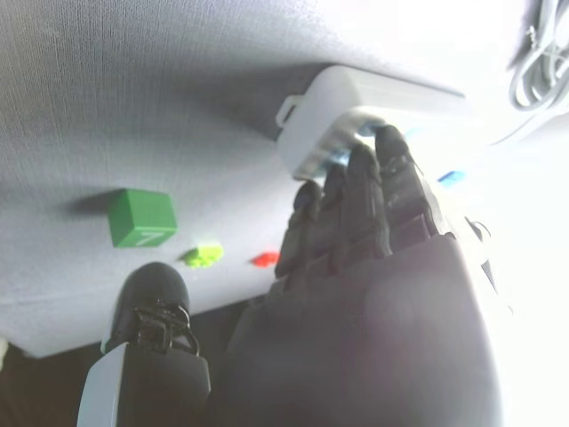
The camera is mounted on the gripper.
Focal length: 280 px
What's the camera's distance to the spot at pixel (140, 134)? Roughly is fine.
8 inches.
Could you check which is nearer to the camera, the spot at pixel (167, 172) or the spot at pixel (89, 63)?
The spot at pixel (89, 63).
From the camera, how far is the spot at pixel (306, 81)? Roughly is fine.
9 inches.
closer to camera: the spot at pixel (198, 119) or the spot at pixel (2, 139)?
The spot at pixel (2, 139).
How far away from the viewer does the spot at pixel (104, 170) sit? Roughly is fine.
8 inches.
